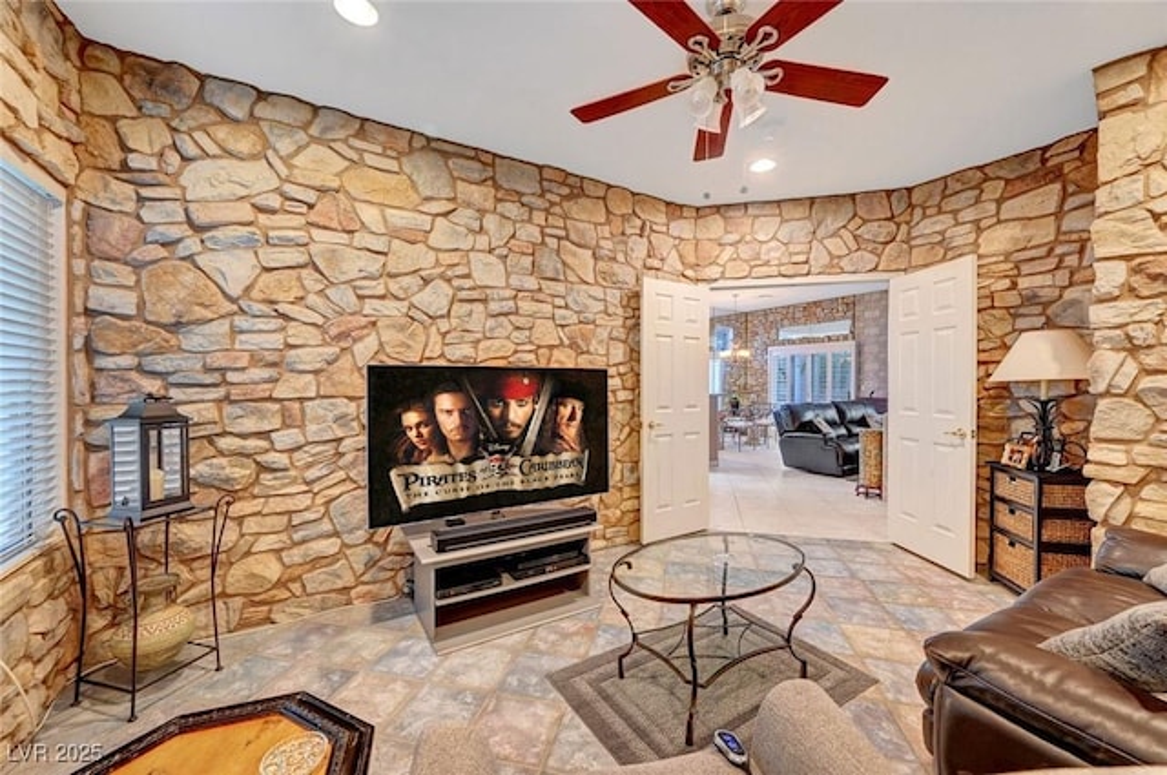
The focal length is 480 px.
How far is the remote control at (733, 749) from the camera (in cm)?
113.0
